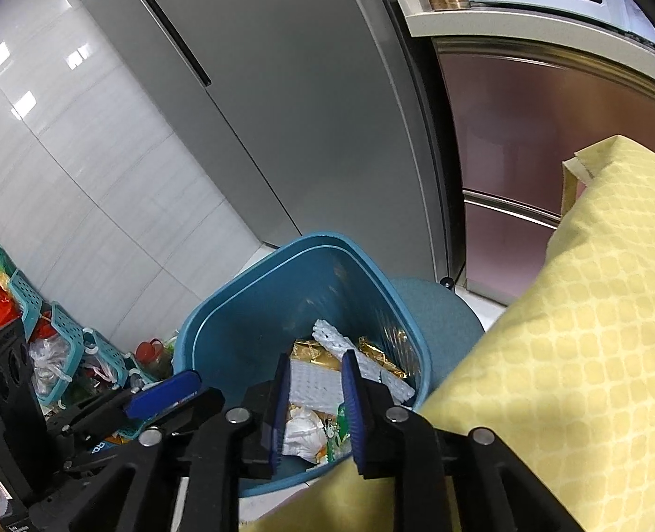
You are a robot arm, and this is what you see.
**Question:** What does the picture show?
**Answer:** A black gripper reaches over a blue bin holding crumpled wrappers and paper, with a grey cabinet-like appliance behind it, small teal baskets on the left and a yellow textured material on the right.

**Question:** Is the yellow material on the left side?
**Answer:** No, it is on the right side.

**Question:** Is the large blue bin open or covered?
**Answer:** Open

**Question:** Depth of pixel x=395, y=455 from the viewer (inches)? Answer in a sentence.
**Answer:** The z-distance from the camera to pixel x=395, y=455 is 2.5 inches.

